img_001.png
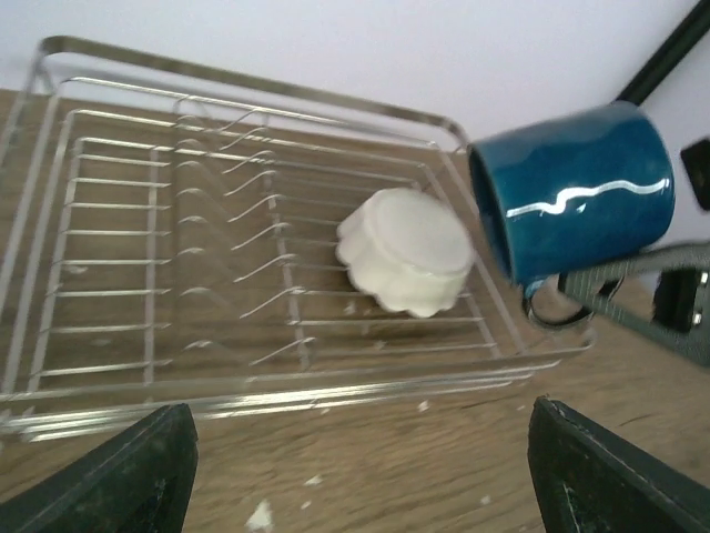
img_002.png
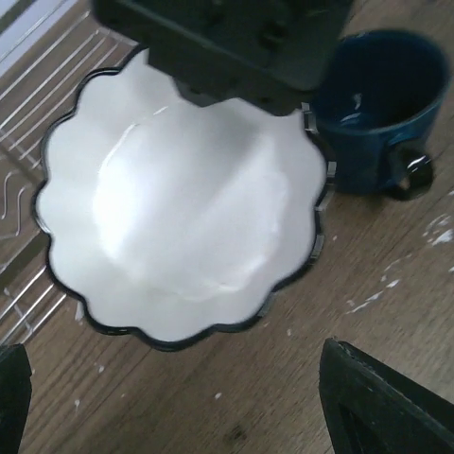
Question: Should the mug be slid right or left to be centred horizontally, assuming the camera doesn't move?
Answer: Left

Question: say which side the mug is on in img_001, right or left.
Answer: Right

